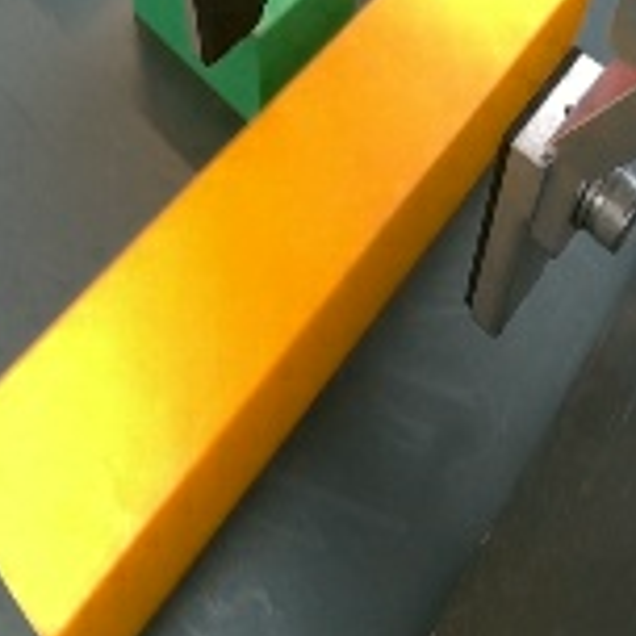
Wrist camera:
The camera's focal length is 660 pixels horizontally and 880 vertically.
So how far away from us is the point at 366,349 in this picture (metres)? 0.173 m
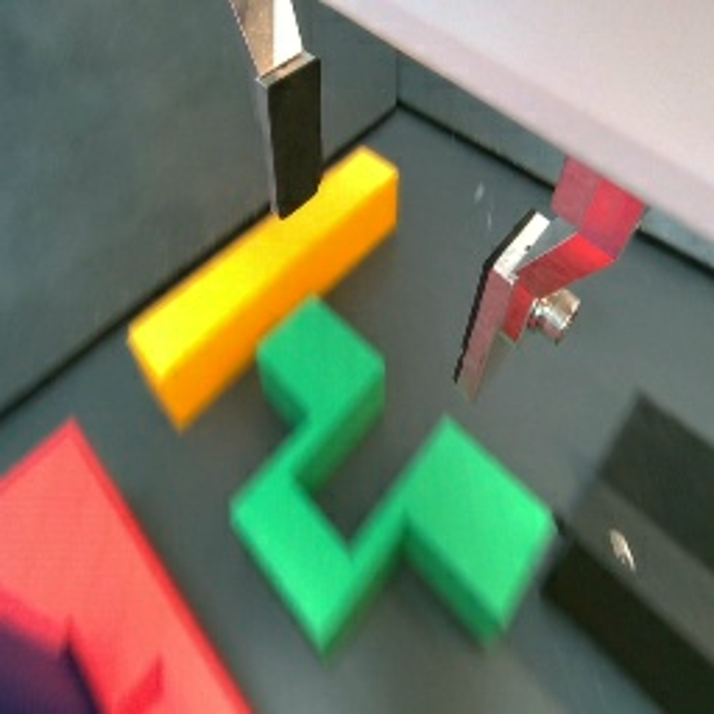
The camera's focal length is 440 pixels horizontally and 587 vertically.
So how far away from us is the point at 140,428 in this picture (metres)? 0.259 m
